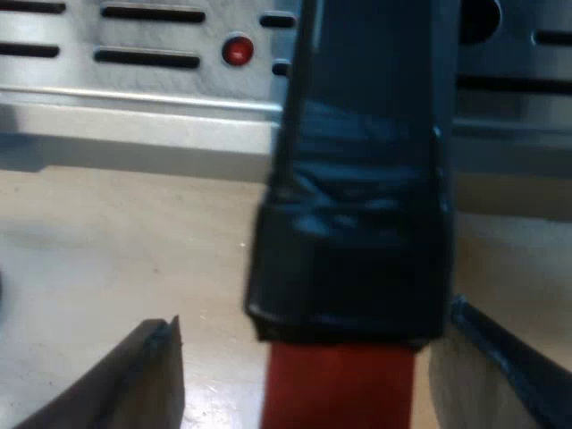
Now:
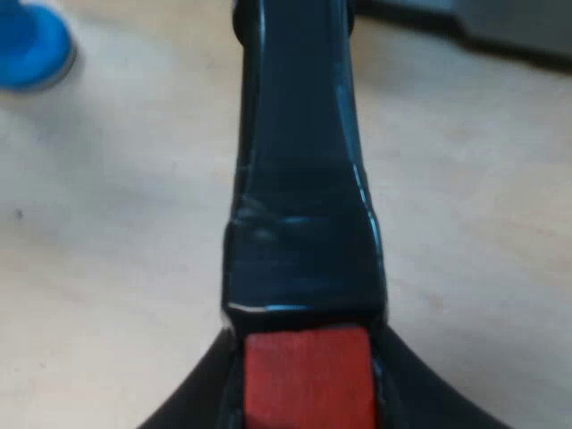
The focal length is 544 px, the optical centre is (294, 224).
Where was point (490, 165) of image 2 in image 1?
hidden
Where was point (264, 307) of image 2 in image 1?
moved
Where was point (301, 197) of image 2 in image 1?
moved
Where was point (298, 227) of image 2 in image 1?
moved
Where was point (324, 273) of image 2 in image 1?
moved
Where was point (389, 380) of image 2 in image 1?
on the gripper
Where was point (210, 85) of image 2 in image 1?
[159, 285]
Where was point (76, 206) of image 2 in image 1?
out of view
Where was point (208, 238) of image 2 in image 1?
out of view
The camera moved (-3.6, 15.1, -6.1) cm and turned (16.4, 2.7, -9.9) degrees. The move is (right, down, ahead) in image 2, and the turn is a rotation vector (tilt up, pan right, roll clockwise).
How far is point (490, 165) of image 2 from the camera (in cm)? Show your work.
In image 1: hidden, so can't triangulate
Estimated depth ≈ 26.3 cm
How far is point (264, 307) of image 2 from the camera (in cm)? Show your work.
In image 1: it moved, so can't triangulate
Estimated depth ≈ 8.2 cm
